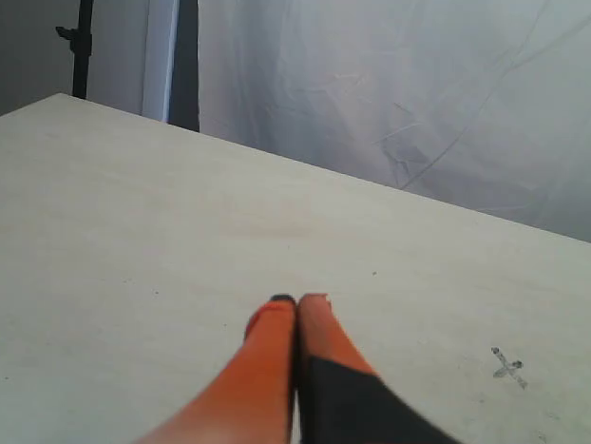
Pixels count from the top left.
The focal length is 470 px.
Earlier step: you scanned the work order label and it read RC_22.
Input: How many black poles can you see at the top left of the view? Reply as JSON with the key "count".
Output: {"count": 1}
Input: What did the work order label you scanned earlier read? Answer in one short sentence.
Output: The work order label read RC_22.
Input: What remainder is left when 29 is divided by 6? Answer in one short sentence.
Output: The remainder is 5.
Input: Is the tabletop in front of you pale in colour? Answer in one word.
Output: Yes
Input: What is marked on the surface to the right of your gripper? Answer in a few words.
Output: A dark X-shaped mark on the table
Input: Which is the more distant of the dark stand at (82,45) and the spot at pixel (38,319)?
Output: dark stand at (82,45)
